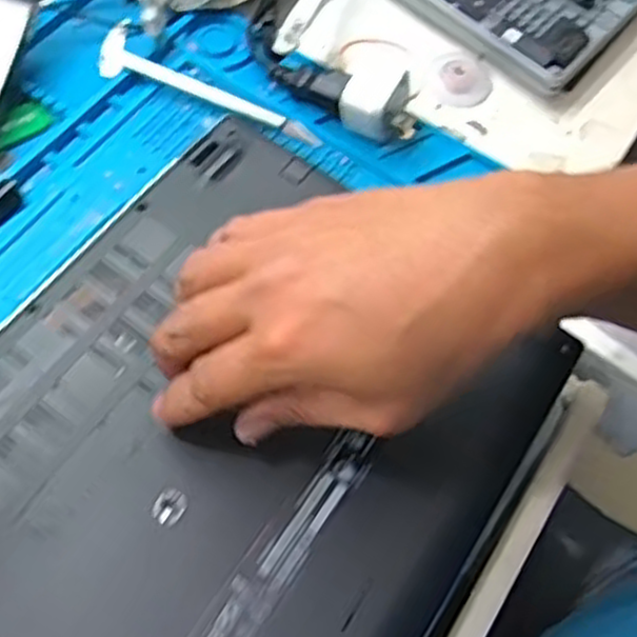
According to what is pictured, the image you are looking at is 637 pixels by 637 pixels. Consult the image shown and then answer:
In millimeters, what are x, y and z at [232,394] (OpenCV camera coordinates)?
(-32, 27, 309)

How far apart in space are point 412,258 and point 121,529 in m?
0.176

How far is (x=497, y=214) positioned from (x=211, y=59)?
0.909 ft

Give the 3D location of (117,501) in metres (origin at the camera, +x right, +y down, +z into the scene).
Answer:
(-0.086, 0.077, 0.360)

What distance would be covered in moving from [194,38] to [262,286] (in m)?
0.269

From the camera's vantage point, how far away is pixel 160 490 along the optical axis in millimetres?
363

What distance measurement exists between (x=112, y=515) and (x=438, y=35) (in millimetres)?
359

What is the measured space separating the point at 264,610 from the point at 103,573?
68mm

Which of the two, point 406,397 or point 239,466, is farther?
point 239,466

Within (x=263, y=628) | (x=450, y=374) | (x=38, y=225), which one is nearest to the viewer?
(x=450, y=374)

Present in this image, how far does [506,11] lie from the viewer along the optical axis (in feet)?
1.648

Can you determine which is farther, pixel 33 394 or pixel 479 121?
pixel 479 121

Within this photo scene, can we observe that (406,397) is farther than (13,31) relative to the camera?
No

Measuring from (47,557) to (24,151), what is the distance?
224mm

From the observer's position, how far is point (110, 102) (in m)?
0.469

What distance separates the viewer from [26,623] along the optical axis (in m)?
0.337

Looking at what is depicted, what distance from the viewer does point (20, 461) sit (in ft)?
1.189

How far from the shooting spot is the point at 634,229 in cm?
29.5

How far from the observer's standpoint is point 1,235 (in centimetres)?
41.8

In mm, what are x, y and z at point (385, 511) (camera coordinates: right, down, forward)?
(30, 83, 365)

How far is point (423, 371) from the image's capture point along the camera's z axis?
0.287 meters

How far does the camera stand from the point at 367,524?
36.2 cm

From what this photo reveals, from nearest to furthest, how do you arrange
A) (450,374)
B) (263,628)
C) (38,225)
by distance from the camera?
(450,374) → (263,628) → (38,225)
